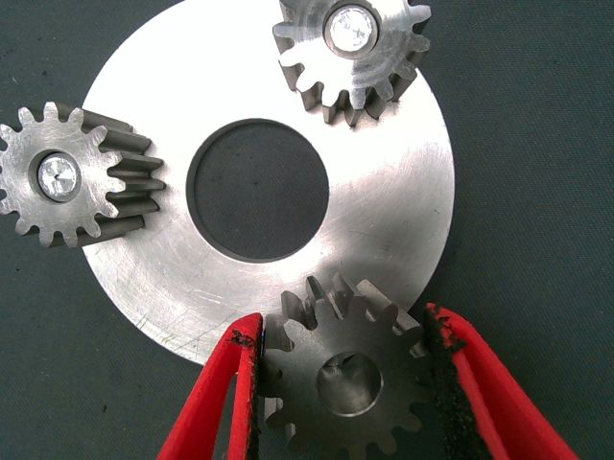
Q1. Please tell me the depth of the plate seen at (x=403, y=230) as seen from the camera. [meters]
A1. about 0.130 m

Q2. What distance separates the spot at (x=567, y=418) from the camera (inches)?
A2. about 5.5 in

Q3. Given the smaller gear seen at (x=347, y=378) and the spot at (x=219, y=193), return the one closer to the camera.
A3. the smaller gear seen at (x=347, y=378)

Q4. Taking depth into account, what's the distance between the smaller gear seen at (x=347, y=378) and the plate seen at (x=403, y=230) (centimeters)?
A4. about 5.8 cm

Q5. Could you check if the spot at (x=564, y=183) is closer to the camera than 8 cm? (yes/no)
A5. no

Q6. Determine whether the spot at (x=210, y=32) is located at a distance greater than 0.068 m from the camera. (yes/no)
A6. yes

